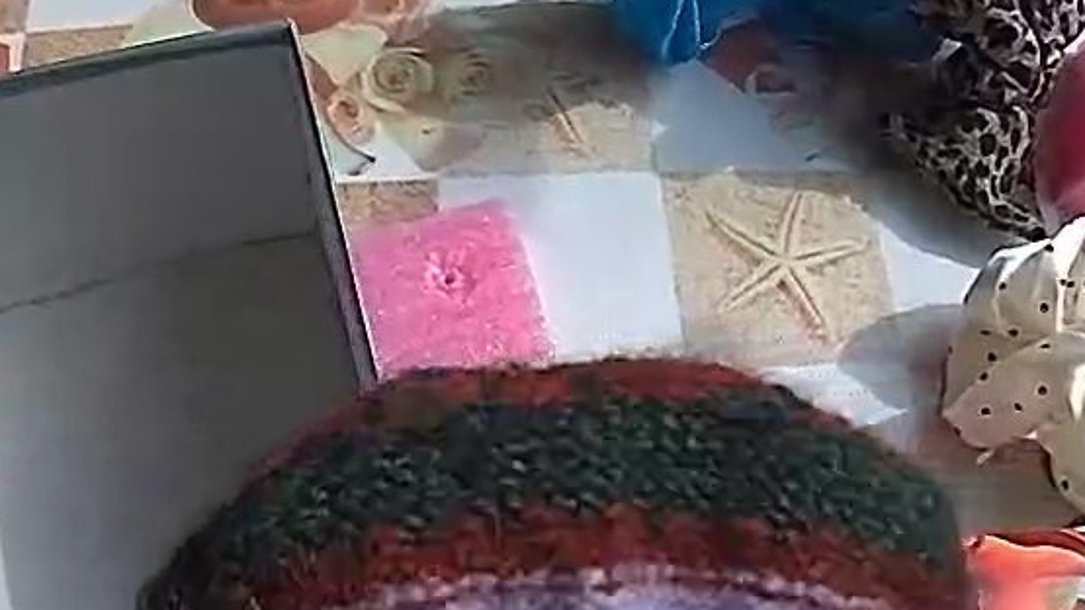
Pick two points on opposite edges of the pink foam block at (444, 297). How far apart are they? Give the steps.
Physical span ≈ 4.5 cm
Edge pixels: (366, 319), (532, 274)
Span in pixels = √((532 − 366)² + (319 − 274)²) = 172 px
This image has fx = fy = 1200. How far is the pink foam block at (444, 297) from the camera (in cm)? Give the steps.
Distance from the camera = focal length × physical span / span in pixels = 1200 × 4.5 / 172 = 31.4 cm
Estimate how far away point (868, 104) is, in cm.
36.6
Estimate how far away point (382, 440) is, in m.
0.080
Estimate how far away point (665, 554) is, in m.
0.076
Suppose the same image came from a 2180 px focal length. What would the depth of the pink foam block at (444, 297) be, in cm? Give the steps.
Distance from the camera = focal length × physical span / span in pixels = 2180 × 4.5 / 172 = 57.0 cm
